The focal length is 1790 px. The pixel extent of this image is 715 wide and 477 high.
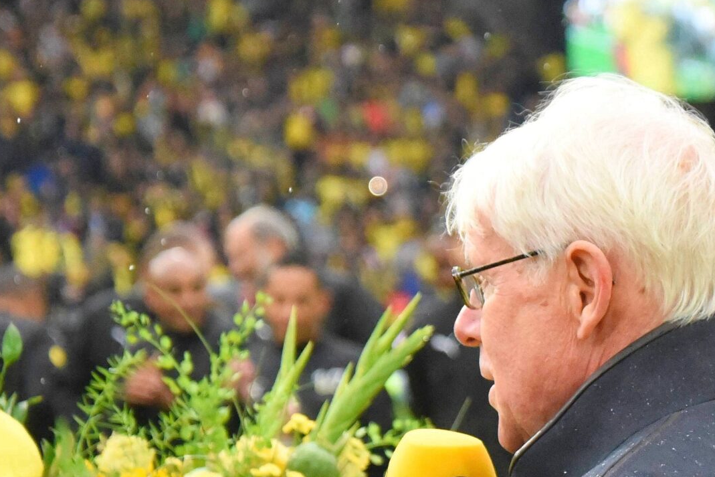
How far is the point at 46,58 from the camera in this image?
17.5 meters

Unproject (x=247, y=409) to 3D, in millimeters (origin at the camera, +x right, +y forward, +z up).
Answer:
(-154, 2549, -241)

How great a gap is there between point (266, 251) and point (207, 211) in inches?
377

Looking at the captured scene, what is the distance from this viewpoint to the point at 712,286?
5.45 ft

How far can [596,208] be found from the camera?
5.34 ft

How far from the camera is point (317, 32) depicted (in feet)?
64.0

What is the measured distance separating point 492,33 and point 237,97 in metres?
3.99

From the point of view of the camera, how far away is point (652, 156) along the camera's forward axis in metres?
1.65

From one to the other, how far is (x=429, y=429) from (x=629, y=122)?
0.39 meters

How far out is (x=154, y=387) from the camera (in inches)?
125

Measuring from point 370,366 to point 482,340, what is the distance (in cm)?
64

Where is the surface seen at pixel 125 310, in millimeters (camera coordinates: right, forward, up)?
(-265, 2096, -83)

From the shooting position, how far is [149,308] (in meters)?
7.18

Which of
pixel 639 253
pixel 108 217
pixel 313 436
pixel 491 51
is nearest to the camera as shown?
pixel 639 253

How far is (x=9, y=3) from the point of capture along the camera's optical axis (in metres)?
17.8

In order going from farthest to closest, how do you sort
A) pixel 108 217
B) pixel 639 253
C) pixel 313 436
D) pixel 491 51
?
pixel 491 51 > pixel 108 217 > pixel 313 436 > pixel 639 253

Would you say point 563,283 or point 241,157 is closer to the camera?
point 563,283

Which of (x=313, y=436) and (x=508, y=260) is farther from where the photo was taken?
(x=313, y=436)

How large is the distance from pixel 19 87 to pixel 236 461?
49.6 ft

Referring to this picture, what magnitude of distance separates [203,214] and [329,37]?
3.97 m

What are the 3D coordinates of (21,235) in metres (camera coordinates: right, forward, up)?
(-2.71, 14.94, 0.02)

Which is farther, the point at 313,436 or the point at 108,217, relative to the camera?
the point at 108,217

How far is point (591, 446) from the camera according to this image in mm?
1596
